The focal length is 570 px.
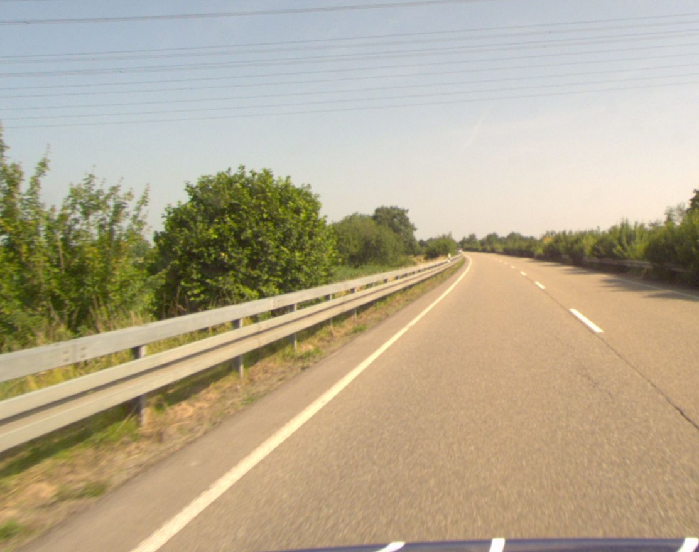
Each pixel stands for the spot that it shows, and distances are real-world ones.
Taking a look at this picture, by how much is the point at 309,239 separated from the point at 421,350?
6.16 metres

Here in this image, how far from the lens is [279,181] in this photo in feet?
47.6

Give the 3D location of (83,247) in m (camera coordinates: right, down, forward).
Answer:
(-4.34, -0.51, 11.42)

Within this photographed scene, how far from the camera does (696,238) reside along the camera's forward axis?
16.9m

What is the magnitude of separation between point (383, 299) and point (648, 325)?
697cm

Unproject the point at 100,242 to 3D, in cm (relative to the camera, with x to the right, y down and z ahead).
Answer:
(-422, -62, 1181)

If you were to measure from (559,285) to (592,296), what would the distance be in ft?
19.4

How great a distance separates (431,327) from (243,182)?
5874mm

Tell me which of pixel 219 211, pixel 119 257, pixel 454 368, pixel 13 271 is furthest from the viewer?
pixel 219 211

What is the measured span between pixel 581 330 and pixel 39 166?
31.6 feet

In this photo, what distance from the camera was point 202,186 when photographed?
14.6 meters

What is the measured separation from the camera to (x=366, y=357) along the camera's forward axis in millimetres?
9489

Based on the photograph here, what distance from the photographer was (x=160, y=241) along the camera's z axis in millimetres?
15483

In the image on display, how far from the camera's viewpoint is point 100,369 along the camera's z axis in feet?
17.8

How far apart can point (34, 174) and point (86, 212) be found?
89 centimetres

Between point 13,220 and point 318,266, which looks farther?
point 318,266

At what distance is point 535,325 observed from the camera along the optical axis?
11563mm

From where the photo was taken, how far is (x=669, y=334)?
9.17m

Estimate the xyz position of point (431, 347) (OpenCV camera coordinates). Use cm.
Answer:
(146, 125, 987)

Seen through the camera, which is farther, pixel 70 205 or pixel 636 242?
pixel 636 242

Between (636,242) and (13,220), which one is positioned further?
(636,242)

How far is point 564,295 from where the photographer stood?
59.0ft

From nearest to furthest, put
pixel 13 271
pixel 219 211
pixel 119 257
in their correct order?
1. pixel 119 257
2. pixel 13 271
3. pixel 219 211
